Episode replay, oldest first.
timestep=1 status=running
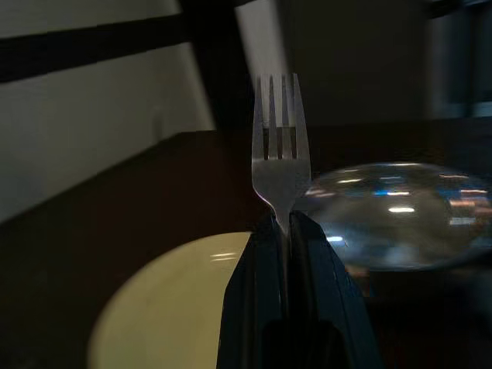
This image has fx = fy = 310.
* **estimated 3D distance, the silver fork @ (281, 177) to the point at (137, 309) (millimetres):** 253
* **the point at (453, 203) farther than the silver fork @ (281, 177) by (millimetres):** 151
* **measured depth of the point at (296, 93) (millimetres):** 138
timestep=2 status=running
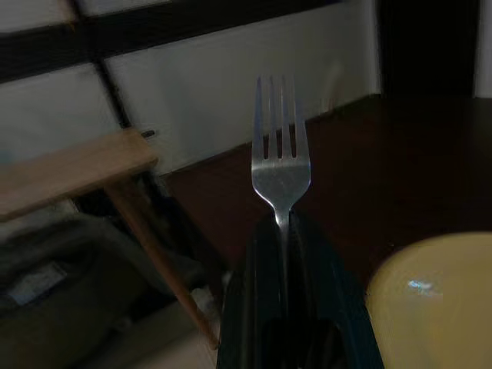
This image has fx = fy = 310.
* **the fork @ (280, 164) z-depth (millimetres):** 120
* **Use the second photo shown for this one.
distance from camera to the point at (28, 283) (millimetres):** 938
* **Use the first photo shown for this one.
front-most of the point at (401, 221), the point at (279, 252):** point at (279, 252)
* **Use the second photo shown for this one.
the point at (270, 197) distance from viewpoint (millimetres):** 113
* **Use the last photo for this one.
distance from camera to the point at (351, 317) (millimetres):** 67
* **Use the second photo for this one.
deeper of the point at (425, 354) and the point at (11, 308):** point at (11, 308)
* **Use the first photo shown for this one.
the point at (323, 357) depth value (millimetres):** 65
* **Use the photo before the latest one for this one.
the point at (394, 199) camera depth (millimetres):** 292
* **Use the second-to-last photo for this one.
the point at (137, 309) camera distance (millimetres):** 302
